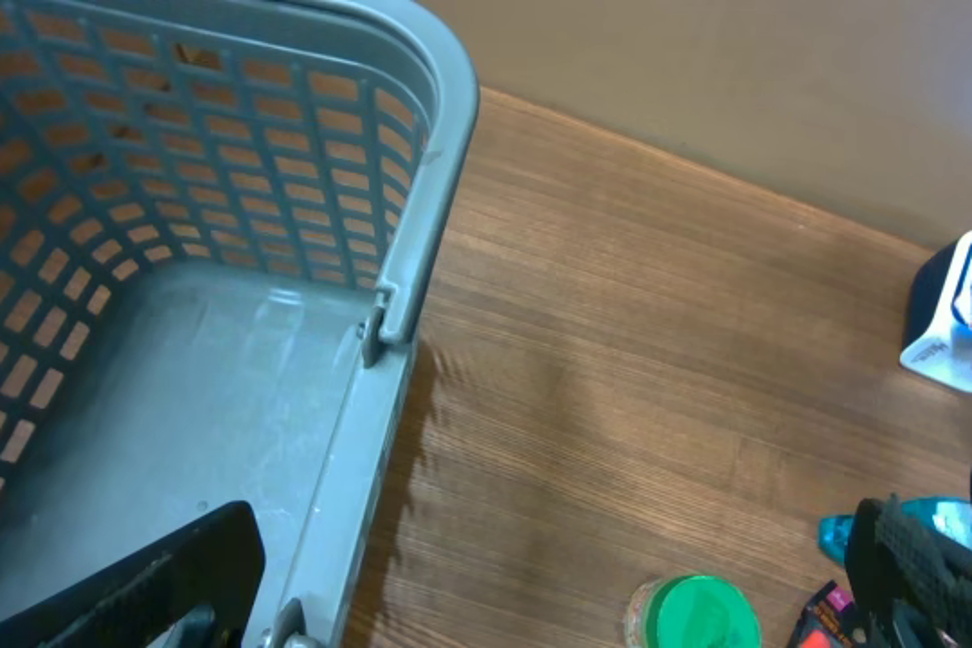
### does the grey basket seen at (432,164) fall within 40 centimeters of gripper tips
yes

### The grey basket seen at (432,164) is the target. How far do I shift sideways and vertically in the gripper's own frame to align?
left: 4.6 centimeters and up: 3.0 centimeters

